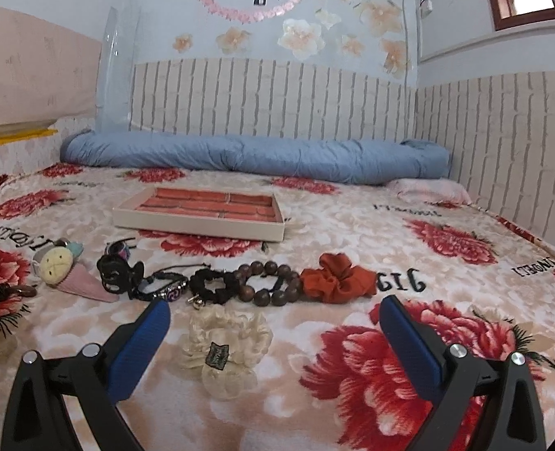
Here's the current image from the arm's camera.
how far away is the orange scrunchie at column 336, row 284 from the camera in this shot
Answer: approx. 0.280 meters
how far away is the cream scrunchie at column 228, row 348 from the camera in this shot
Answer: approx. 0.181 meters
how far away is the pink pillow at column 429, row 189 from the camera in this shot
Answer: approx. 0.943 meters
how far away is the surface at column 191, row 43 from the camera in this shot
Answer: approx. 1.173 meters
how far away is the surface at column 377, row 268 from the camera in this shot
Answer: approx. 0.377 meters
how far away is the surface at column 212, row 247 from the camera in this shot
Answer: approx. 0.404 meters
